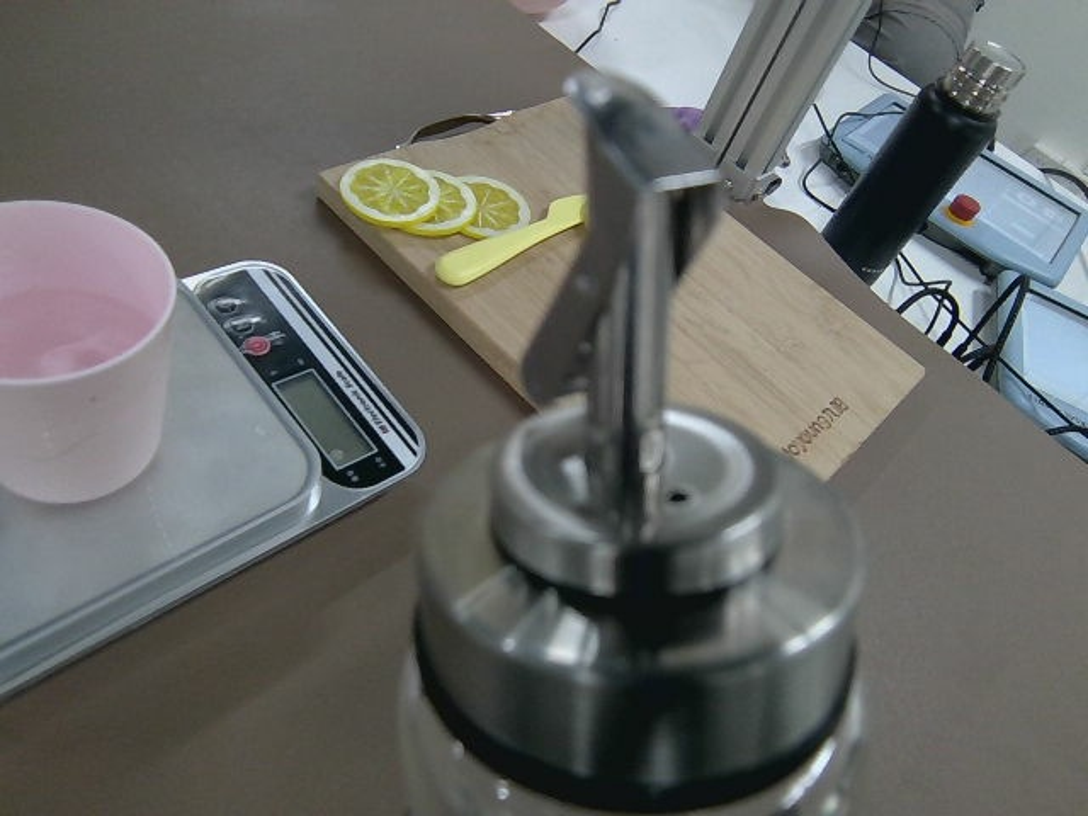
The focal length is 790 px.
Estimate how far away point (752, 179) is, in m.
0.58
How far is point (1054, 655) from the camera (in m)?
0.42
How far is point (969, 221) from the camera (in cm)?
84.4
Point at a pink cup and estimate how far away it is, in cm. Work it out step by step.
Location: (89, 288)
Edges: (88, 208), (88, 498)
Size in the image = 498 - 208 = 290 px
Actual size ≈ 10.0 cm
Distance from the camera = focal length × actual size / size in the image = 790 × 10.0 / 290 = 27.2 cm
